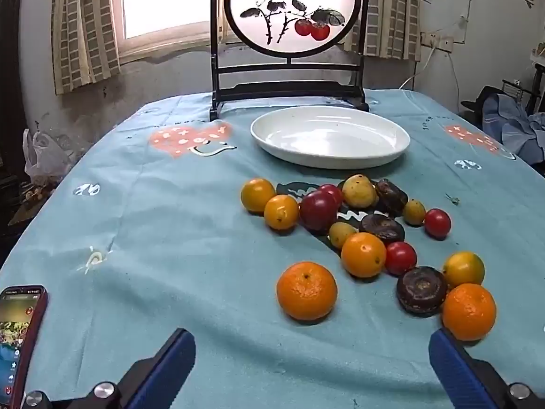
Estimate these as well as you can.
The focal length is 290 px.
Prompt: Tell me the width of the large orange at 364,253 in the real world. (in millimetres) Format: JSON
Response: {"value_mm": 37}

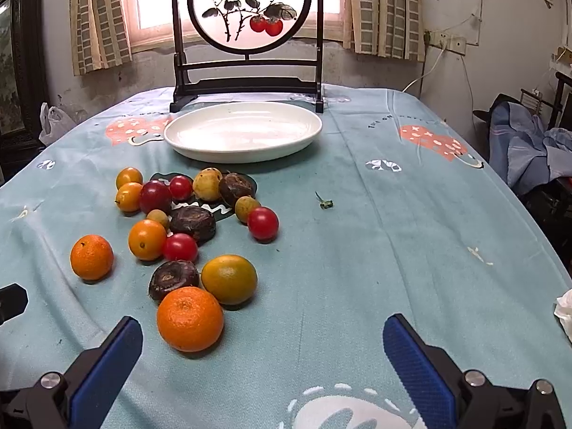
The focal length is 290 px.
Prompt: Tell me the width of the small red tomato at 261,222 in the real world. (in millimetres) Format: JSON
Response: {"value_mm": 29}

